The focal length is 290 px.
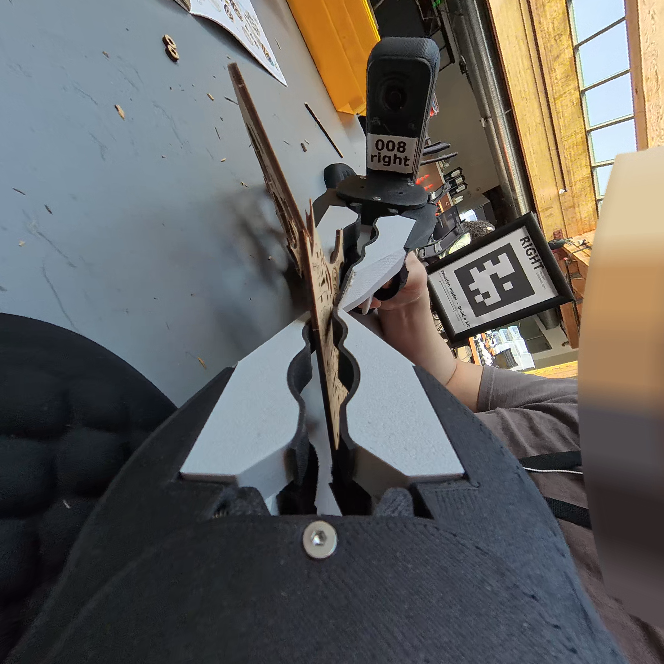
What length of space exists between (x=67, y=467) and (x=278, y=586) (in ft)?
0.206

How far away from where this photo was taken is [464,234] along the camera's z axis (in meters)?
3.094

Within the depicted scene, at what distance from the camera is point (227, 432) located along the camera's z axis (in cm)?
7.3

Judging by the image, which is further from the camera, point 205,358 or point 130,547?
point 205,358

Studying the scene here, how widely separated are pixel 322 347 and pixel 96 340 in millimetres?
82

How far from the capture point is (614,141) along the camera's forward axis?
16.248 feet

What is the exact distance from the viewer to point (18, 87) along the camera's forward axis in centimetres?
10.5

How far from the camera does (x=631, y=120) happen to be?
4.572 m

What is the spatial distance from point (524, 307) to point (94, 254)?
905 mm

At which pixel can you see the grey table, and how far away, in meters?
(95, 179), 0.118 meters

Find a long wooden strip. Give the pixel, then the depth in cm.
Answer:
(259,134), 11.0 cm

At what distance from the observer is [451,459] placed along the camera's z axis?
2.62 inches

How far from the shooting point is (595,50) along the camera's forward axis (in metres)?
4.705

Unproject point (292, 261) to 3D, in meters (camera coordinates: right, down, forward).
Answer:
(-0.032, -0.056, 0.233)

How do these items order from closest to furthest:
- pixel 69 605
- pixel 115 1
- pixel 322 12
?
pixel 69 605
pixel 115 1
pixel 322 12

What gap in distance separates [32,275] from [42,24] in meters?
0.114

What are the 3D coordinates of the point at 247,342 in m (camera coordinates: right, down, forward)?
(-0.047, 0.006, 0.162)

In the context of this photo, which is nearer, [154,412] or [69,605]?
[69,605]

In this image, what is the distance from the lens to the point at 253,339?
0.545ft
